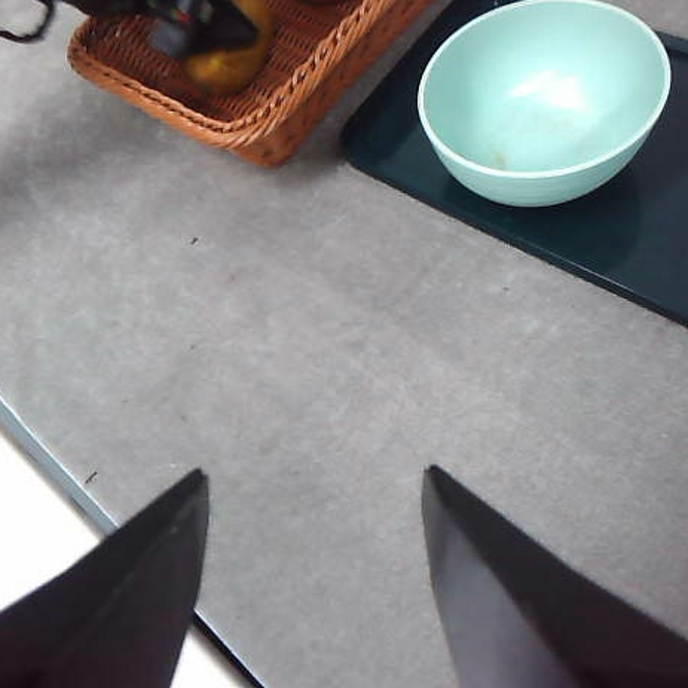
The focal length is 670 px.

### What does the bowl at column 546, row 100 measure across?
11.9 cm

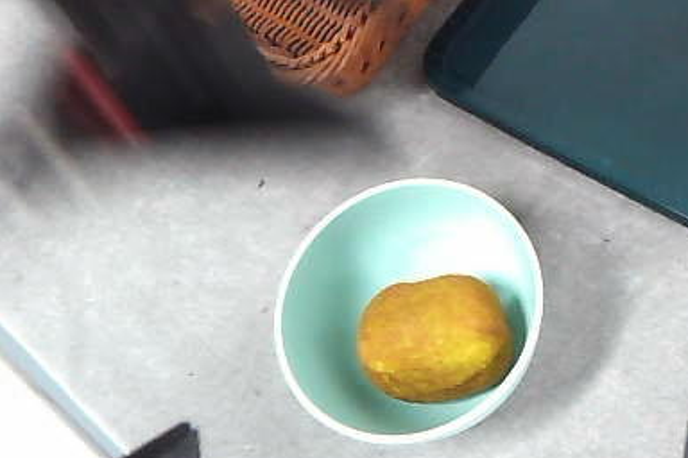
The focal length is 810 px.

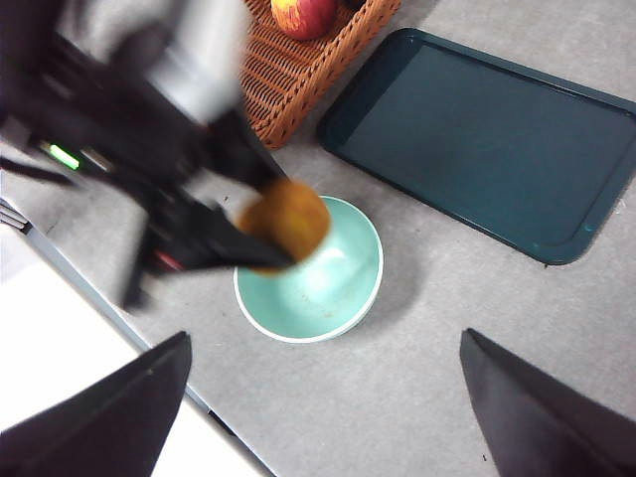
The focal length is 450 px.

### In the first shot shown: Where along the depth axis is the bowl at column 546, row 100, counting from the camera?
39.5 cm

